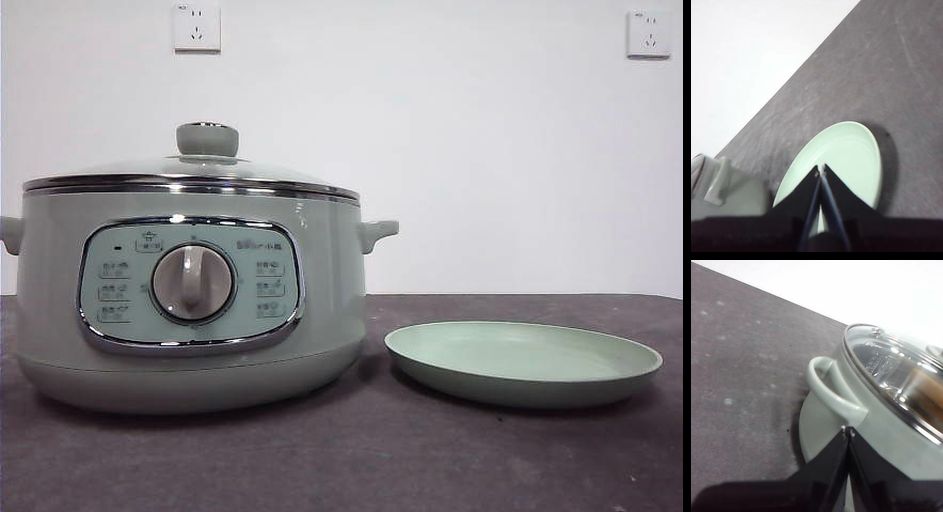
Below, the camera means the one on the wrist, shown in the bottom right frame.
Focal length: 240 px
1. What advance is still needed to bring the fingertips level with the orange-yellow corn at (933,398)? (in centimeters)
18 cm ahead.
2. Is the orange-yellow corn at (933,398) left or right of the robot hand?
Right, no doubt.
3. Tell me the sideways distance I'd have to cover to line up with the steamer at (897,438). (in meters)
0.04 m right, roughly.
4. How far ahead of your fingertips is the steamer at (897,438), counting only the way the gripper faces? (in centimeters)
Roughly 4 cm.
